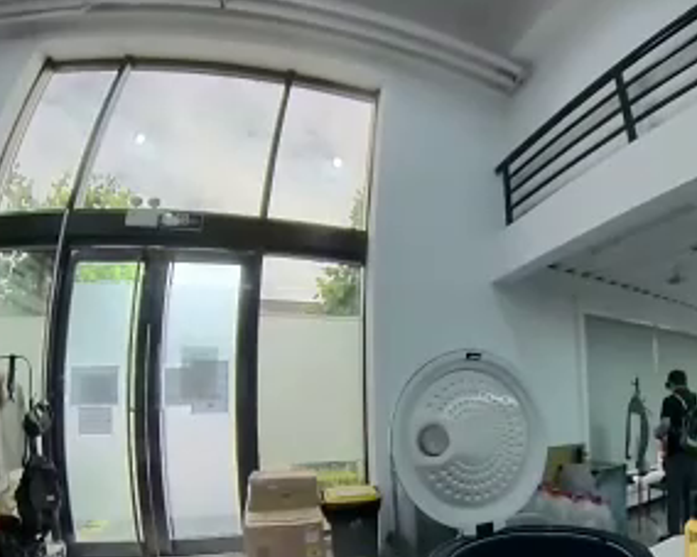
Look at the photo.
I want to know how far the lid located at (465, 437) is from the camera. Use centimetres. 52.0 centimetres.
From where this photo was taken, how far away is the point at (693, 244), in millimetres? 2853 millimetres.
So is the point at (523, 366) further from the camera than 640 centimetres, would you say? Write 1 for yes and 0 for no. 0
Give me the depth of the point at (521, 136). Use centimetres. 446.6 centimetres.
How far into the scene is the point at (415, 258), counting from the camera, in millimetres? 4118 millimetres.
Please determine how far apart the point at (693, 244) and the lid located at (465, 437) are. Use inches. 159.6 inches.
